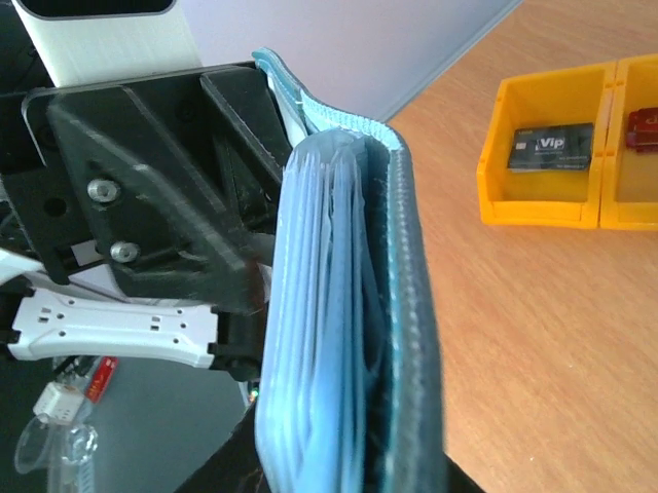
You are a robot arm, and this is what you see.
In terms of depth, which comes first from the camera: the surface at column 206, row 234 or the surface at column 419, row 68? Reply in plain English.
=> The closer one is the surface at column 206, row 234.
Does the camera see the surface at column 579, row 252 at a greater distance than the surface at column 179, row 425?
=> Nope.
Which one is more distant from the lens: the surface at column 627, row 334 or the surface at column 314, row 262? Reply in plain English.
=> The farther one is the surface at column 627, row 334.
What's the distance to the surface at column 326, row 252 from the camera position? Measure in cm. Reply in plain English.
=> About 6.6 centimeters from the camera.
